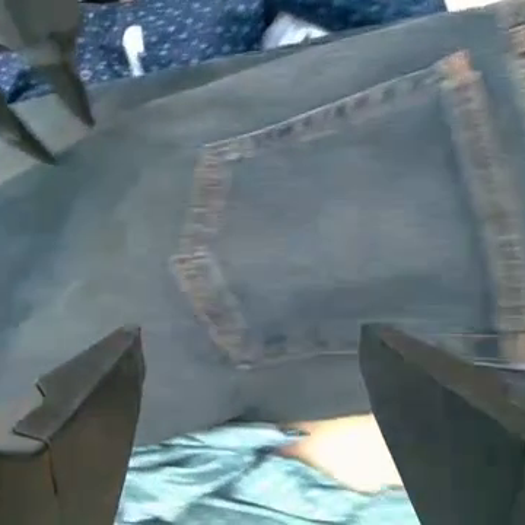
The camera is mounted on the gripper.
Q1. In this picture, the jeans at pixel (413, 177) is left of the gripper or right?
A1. right

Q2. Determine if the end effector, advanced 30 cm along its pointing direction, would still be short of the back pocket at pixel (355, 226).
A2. no

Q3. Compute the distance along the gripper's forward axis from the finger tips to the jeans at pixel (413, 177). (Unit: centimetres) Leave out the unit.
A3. 15.9

